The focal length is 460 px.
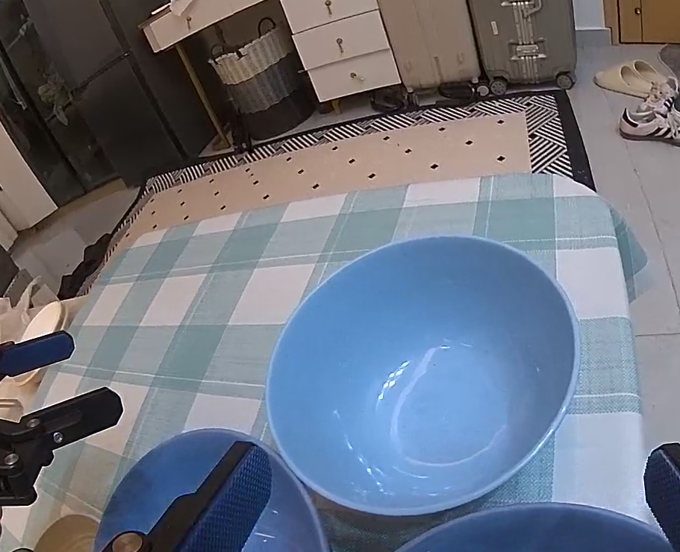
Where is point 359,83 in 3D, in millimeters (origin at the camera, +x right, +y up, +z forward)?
(42, 748, 1678)

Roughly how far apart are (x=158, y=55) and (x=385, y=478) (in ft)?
7.14

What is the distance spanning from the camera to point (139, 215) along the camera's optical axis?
1.99 m

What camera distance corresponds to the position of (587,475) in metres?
0.21

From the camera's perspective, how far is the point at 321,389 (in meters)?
0.27

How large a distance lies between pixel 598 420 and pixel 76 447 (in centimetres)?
50.0

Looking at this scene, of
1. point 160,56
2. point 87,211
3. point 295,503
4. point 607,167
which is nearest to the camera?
point 295,503

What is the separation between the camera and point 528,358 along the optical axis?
0.24m

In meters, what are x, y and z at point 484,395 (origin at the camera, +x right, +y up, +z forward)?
(0.088, -0.074, 0.264)

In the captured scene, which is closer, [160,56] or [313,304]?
[313,304]

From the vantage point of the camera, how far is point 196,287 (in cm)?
50.8

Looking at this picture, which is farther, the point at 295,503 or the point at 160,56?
the point at 160,56

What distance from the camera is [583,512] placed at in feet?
0.45

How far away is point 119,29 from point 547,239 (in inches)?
80.99

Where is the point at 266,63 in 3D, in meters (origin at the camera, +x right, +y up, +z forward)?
(-0.344, 0.867, 1.734)

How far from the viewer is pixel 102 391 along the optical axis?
0.20 m

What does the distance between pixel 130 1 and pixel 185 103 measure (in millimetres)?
610

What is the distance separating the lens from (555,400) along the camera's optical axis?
7.42 inches

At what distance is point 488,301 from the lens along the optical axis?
0.26m

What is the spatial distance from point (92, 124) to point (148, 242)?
1.89 meters

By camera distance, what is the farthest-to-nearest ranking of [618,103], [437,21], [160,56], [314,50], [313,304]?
[160,56]
[314,50]
[437,21]
[618,103]
[313,304]

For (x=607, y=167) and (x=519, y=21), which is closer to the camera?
(x=607, y=167)

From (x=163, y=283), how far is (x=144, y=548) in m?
0.52
